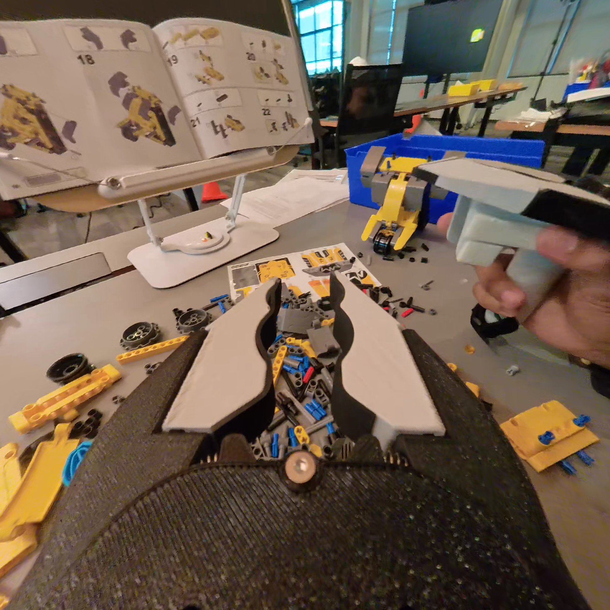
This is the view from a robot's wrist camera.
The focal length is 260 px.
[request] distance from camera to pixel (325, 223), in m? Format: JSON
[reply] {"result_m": 0.496}
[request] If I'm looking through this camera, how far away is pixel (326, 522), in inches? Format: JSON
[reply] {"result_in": 1.8}
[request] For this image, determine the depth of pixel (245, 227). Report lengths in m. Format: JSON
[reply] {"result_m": 0.493}
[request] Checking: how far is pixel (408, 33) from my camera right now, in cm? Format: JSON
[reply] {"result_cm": 472.5}
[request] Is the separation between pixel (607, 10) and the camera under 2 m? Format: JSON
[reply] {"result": false}
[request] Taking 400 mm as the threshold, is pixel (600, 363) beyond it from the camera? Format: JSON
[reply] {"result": false}
